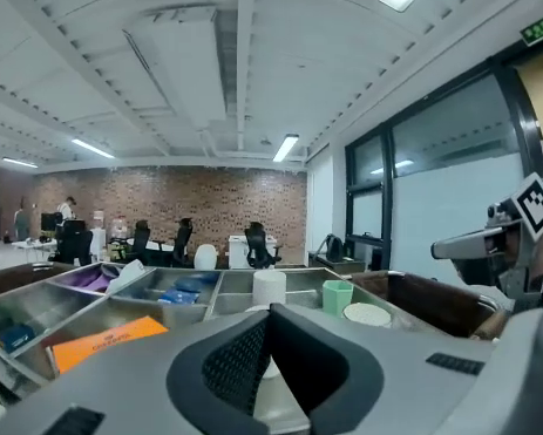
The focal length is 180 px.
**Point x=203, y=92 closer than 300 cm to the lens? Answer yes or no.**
yes

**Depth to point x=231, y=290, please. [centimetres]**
Approximately 51.5 cm.

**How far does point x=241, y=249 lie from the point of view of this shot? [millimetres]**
The depth is 3717 mm.

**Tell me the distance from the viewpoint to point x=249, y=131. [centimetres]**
The depth is 329.8 cm.

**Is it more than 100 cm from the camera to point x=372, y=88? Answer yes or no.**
yes

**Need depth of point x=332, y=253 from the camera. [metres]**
I'd say 2.326 m.

